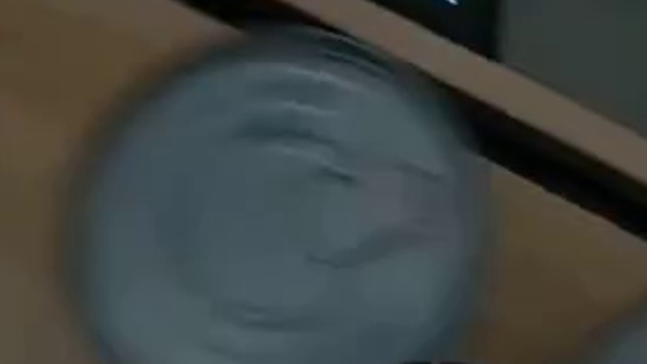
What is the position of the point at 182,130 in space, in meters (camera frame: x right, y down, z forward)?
(-0.030, -0.011, 0.167)

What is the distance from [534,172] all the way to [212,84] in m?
0.08

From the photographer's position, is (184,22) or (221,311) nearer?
(221,311)

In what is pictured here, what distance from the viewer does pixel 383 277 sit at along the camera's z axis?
6.03 inches

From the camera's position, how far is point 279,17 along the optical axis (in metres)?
0.22

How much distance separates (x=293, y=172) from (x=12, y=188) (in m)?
0.08

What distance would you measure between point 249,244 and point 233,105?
0.03 meters

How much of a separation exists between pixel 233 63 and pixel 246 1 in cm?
5.6

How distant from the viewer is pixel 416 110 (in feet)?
0.54

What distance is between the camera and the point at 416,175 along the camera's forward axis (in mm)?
160

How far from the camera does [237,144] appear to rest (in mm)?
165

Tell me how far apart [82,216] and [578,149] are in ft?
0.39

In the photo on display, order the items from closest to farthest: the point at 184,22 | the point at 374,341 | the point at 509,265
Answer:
the point at 374,341, the point at 509,265, the point at 184,22

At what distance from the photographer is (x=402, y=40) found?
0.21 m

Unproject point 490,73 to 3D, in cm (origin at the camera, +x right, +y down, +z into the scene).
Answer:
(4.4, -2.8, 19.8)

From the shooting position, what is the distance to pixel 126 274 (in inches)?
6.20

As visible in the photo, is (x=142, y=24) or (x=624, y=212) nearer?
(x=624, y=212)

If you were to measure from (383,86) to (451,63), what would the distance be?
0.04m

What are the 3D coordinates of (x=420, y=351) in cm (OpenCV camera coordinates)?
(2.0, 3.4, 14.8)

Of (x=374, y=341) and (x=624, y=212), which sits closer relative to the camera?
(x=374, y=341)

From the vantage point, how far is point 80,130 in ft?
0.67

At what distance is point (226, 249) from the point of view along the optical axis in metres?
0.16

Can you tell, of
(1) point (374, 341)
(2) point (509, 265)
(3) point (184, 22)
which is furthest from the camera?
(3) point (184, 22)
